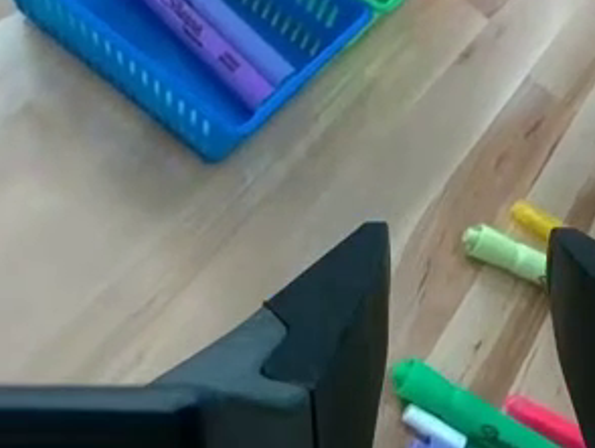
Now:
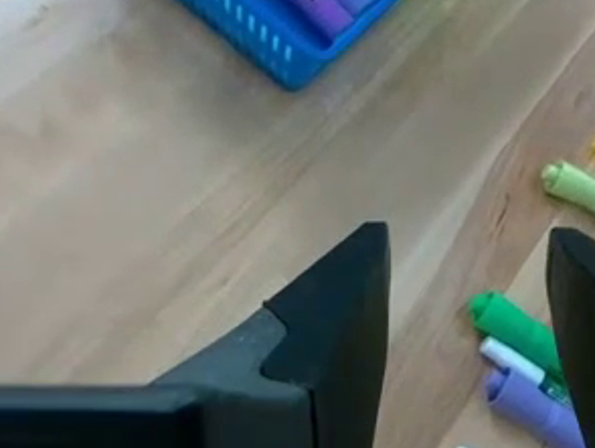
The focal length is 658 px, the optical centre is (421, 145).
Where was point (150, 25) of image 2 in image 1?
[66, 98]
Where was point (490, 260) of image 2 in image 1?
[412, 325]
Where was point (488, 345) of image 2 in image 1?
[410, 413]
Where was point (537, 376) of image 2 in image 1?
[458, 442]
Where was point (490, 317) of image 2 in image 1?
[411, 384]
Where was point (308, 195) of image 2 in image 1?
[228, 267]
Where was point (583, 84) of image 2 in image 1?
[503, 146]
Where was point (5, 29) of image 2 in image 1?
out of view
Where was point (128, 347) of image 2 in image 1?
hidden
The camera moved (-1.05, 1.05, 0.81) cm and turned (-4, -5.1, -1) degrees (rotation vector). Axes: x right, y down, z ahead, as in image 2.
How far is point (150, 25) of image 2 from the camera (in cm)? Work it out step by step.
In image 1: (66, 98)
Lens distortion: small
Corrected for the turn = (66, 98) rotated by (4, 5.1, 1) degrees = (137, 49)
Disparity in y = 49 - 25 = 24 px
Pixels from centre = 49 - 145 = -96 px
Depth = (focal length * move down - pixels from centre * move ahead) / disparity = (658 * 1.05 - (-96) * 0.81) / 24 = (690.9 - (-77.76)) / 24 = 768.66 / 24 = 32.0 cm
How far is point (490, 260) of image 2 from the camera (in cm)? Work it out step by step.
In image 1: (412, 325)
Lens distortion: small
Corrected for the turn = (412, 325) rotated by (4, 5.1, 1) degrees = (468, 277)
Disparity in x = 468 - 490 = -22 px
Pixels from centre = 468 - 421 = 47 px
Depth = (focal length * move right - pixels from centre * move ahead) / disparity = (658 * (-1.05) - 47 * 0.81) / (-22) = (-690.9 - 38.07) / (-22) = -728.97 / (-22) = 33.1 cm
